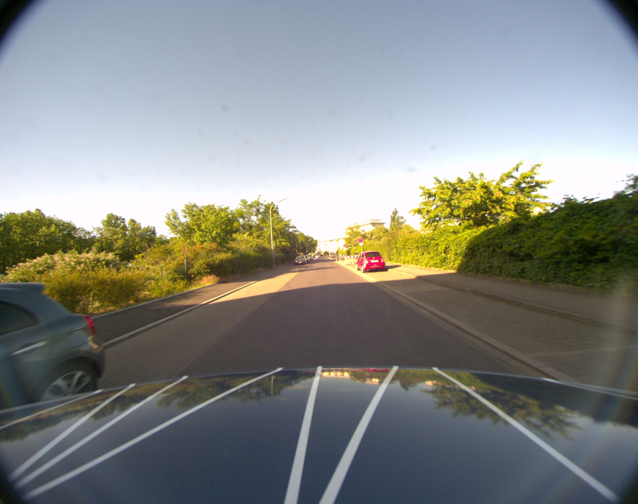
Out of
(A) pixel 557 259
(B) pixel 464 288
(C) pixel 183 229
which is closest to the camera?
(A) pixel 557 259

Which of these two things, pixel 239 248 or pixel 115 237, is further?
pixel 115 237

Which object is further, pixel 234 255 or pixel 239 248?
pixel 239 248

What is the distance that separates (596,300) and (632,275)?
809mm

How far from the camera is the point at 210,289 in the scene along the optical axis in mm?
12295

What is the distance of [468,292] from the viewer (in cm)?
717

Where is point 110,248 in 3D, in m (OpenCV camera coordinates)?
(-67.59, -1.78, 72.24)

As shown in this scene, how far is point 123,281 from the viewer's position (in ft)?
28.4

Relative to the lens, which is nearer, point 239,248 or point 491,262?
point 491,262

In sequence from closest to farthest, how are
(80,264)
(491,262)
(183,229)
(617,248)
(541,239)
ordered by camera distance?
(617,248)
(541,239)
(491,262)
(80,264)
(183,229)

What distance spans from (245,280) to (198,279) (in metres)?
3.38

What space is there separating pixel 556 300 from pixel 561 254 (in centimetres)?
119

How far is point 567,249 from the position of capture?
5.61m

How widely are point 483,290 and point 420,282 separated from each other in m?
3.41

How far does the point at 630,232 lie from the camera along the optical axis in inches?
178

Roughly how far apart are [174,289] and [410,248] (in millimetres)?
15216

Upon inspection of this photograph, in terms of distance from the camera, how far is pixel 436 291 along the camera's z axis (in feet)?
27.4

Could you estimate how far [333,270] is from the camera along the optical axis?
66.8 ft

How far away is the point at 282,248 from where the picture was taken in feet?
123

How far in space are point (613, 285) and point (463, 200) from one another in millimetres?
6423

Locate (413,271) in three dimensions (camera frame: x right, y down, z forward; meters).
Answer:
(5.67, 1.06, 13.65)

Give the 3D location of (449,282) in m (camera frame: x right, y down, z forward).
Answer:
(5.23, 1.15, 9.06)

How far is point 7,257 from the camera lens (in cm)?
4826
